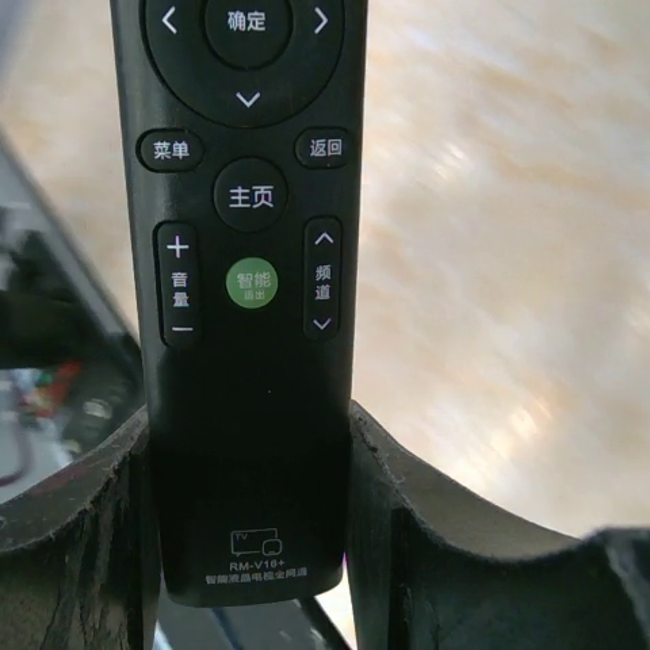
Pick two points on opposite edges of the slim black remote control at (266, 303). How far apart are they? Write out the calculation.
True size ≈ 3.8 cm
Endpoints: (138, 303), (354, 303)
Size in pixels = 354 − 138 = 216 px
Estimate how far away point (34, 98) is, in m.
0.53
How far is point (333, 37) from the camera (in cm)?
9.0
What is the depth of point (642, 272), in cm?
24.2
